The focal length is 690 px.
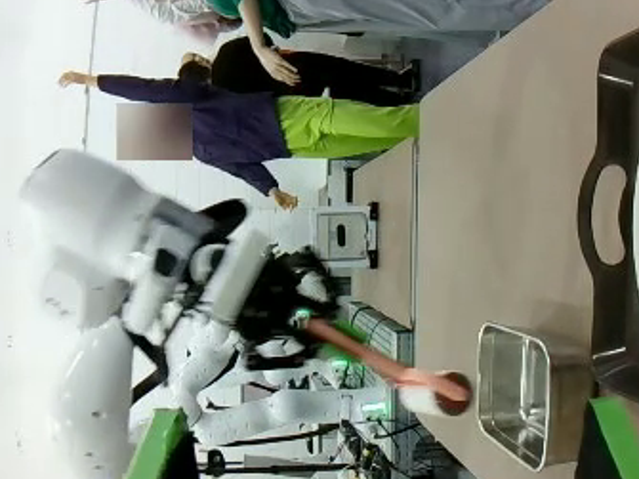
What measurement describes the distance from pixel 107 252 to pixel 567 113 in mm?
469

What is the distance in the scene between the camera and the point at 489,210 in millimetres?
892

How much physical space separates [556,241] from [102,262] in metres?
0.453

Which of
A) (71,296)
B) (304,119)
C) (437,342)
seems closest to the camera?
(71,296)

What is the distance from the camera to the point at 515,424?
28.86 inches

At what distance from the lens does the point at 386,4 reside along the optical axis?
2.263m

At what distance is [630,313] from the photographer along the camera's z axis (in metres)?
0.534

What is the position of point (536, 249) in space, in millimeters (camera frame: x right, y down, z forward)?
(241, 11, 744)

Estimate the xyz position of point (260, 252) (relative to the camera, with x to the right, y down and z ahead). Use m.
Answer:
(-0.049, 0.011, 0.565)

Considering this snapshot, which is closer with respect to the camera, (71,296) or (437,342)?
(71,296)

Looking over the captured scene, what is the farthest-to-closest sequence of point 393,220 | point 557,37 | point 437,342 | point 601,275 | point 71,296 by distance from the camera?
point 393,220 → point 437,342 → point 557,37 → point 71,296 → point 601,275

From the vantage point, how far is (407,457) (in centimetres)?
218.3

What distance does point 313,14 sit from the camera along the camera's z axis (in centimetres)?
225.0

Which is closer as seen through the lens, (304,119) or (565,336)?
(565,336)

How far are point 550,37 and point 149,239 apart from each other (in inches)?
18.51

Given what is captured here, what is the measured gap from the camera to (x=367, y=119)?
11.774ft

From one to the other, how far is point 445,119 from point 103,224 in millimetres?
666

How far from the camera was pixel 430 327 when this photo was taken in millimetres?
1157

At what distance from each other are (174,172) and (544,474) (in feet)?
13.842

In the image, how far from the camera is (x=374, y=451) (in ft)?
7.692

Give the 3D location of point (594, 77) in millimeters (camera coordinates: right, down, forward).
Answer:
(260, -157, 614)

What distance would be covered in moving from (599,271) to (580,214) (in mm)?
52
